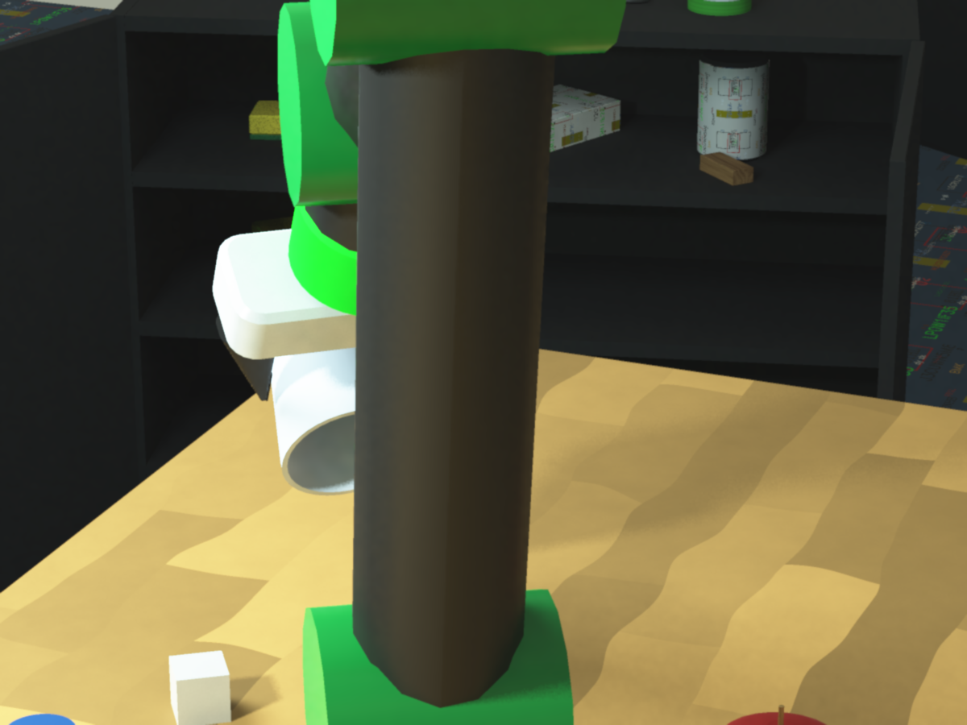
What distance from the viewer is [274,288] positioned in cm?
138.6

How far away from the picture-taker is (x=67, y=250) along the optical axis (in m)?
2.980

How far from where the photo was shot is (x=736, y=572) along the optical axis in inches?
62.69

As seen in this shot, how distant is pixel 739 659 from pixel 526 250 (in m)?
0.498

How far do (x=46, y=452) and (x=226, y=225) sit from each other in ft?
1.416

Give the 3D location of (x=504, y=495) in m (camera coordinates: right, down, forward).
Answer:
(0.008, 0.051, 1.109)

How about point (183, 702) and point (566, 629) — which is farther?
point (566, 629)

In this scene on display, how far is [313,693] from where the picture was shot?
1197 millimetres

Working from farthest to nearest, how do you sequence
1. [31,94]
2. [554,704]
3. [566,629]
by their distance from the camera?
[31,94] > [566,629] > [554,704]

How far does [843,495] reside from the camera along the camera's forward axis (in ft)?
5.541

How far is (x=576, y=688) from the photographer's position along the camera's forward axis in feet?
4.808

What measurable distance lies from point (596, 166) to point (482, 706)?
1.920 metres

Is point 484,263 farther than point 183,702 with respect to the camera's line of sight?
No

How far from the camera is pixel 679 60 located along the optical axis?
10.470 feet

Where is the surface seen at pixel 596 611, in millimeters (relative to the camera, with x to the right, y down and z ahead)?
(61, 135, 1548)

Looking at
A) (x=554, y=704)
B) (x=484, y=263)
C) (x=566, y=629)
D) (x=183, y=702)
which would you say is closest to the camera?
(x=484, y=263)

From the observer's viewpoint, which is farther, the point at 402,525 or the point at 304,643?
the point at 304,643

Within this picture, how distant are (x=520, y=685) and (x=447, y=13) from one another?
314mm

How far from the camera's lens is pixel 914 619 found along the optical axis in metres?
1.538

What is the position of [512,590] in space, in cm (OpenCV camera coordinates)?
(1.2, 9.1, 114.1)

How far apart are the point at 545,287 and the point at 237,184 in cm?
38.5

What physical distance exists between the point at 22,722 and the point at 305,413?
309 mm

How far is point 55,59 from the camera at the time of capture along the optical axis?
2903 mm
